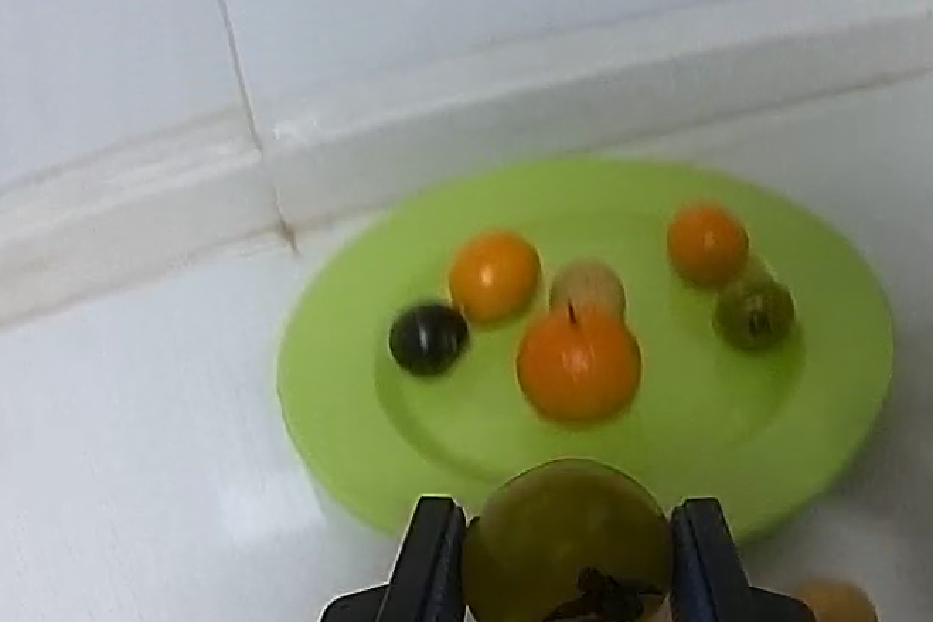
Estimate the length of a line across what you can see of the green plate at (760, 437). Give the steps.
Actual size ≈ 21.7 cm
Edge pixels: (282, 341), (891, 351)
Size in the image = √((891 - 282)² + (351 - 341)²) = 609 px
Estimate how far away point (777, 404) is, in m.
0.283
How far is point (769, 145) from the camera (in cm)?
43.8
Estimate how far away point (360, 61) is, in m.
0.387
